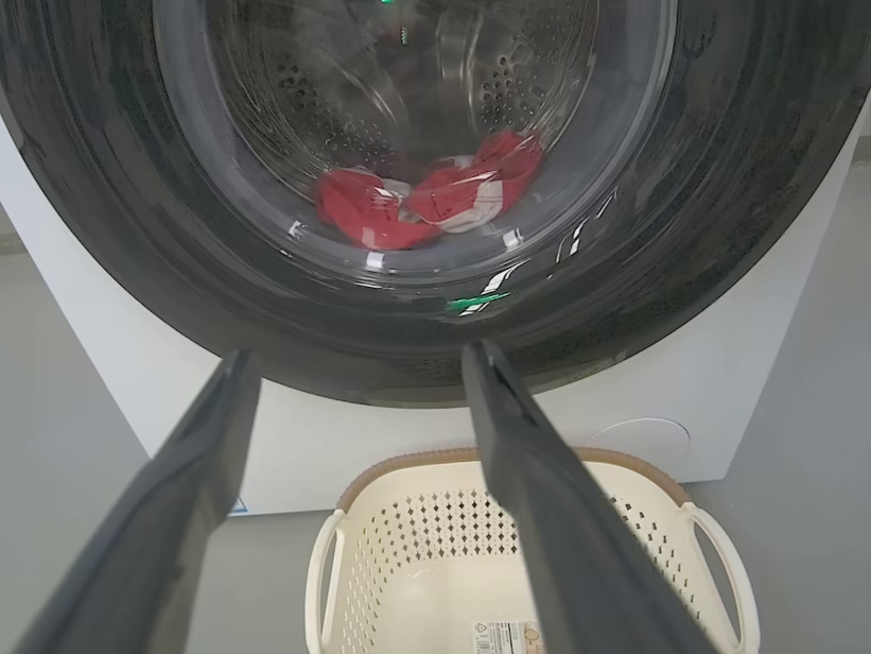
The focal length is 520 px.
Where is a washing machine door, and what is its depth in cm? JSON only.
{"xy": [760, 161], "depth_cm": 27.7}
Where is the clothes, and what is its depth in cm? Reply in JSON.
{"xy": [432, 199], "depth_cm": 41.2}
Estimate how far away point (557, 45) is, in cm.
33.0
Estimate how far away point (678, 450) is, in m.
0.47
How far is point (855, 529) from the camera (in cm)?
45.9
